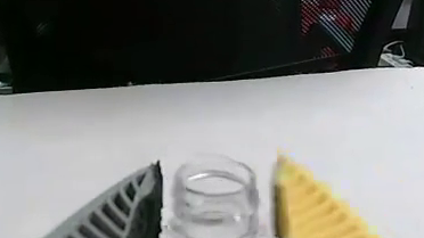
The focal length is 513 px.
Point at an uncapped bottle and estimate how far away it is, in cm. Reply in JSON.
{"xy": [215, 208], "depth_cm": 29.5}
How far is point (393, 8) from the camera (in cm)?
56.4
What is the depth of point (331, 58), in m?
0.603
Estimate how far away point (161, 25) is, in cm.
53.8
